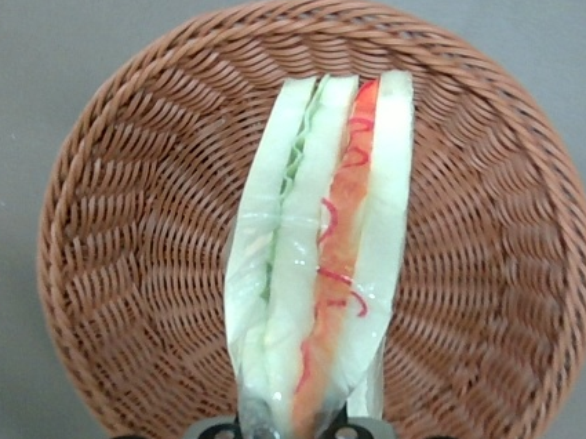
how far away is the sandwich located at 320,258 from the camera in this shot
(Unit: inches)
5.5 inches
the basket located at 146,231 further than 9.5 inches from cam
yes
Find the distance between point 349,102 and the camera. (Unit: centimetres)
16.9 centimetres
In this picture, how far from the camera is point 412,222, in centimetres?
29.8 centimetres
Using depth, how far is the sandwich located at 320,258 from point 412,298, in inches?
7.4 inches
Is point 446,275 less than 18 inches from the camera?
yes
